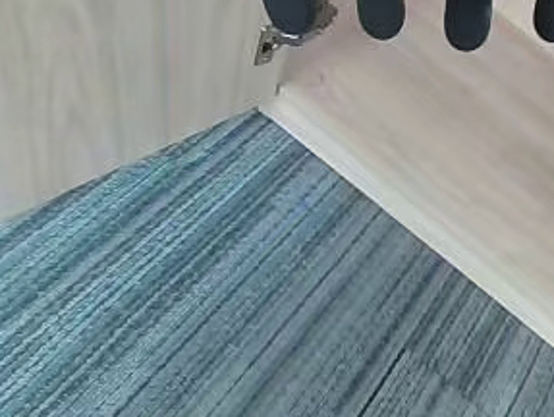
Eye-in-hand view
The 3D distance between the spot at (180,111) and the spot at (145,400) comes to 21 centimeters.
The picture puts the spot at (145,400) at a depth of 46 centimeters.
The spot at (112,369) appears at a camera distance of 47 centimeters.
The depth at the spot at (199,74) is 46 centimeters.
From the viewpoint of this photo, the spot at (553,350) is 54 centimeters away.
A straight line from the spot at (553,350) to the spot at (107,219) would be 41 centimeters long.
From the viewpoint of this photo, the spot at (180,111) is 48 centimeters away.
